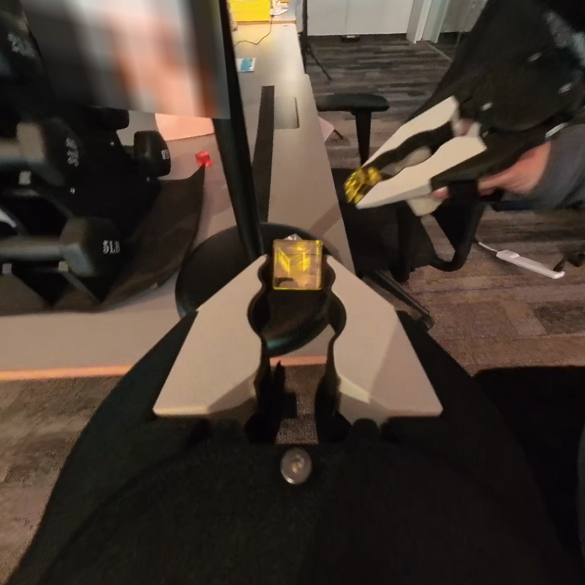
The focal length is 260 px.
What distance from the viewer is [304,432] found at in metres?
0.910

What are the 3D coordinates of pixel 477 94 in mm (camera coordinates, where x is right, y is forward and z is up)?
(146, 198, 156)

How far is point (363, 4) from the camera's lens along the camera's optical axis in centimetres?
400.9

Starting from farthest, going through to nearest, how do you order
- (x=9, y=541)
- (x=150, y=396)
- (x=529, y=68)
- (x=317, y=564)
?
(x=9, y=541)
(x=529, y=68)
(x=150, y=396)
(x=317, y=564)

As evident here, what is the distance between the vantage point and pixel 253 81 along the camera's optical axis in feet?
3.342

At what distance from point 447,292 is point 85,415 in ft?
5.120

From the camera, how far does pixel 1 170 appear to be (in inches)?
11.80

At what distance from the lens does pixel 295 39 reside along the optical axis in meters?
1.494

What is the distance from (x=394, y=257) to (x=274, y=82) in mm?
857

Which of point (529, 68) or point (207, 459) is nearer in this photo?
point (207, 459)

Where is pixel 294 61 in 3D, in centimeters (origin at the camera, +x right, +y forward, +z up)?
(1.6, 119.6, 108.5)

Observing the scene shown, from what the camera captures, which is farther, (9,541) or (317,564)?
(9,541)

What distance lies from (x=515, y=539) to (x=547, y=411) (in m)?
0.240

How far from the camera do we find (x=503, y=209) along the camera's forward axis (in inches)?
60.96

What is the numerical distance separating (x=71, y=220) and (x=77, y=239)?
0.097 ft

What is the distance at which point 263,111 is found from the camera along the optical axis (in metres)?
0.828

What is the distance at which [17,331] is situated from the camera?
37.5 cm

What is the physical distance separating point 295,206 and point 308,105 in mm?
551

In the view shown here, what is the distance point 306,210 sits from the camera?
52.2 cm

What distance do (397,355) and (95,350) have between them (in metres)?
0.403

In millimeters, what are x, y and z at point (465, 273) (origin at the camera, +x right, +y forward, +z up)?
(878, 1292, 102)

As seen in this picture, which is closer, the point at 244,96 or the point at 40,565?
the point at 40,565

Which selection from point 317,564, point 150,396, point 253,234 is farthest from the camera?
point 253,234
